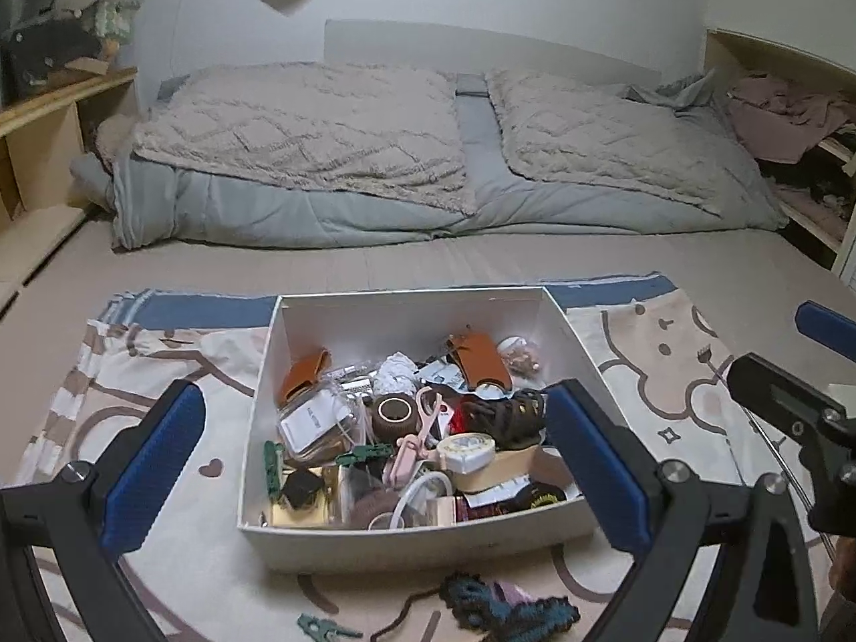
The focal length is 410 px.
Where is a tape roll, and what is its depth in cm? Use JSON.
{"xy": [395, 417], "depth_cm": 34.7}
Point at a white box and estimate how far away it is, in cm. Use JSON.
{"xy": [359, 327], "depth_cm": 45.1}
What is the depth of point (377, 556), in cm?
24.1
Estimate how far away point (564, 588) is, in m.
0.241
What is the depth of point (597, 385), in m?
0.321
